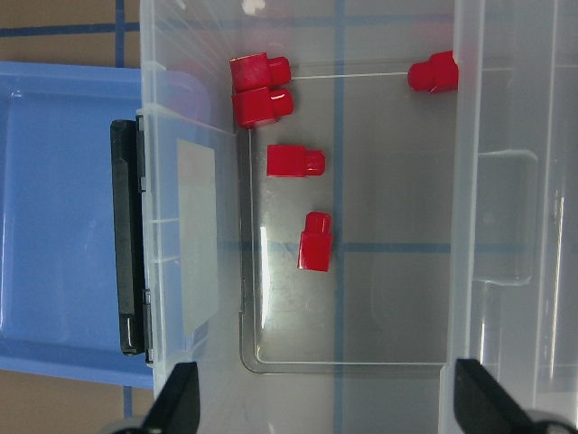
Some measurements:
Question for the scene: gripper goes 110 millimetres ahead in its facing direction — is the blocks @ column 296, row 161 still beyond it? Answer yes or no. yes
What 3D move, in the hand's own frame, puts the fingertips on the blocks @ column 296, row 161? left: 9 millimetres, up: 85 millimetres and forward: 261 millimetres
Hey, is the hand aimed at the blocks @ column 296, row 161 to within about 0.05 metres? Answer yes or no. no
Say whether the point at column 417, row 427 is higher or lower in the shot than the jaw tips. lower
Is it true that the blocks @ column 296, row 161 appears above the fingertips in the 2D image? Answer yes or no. yes
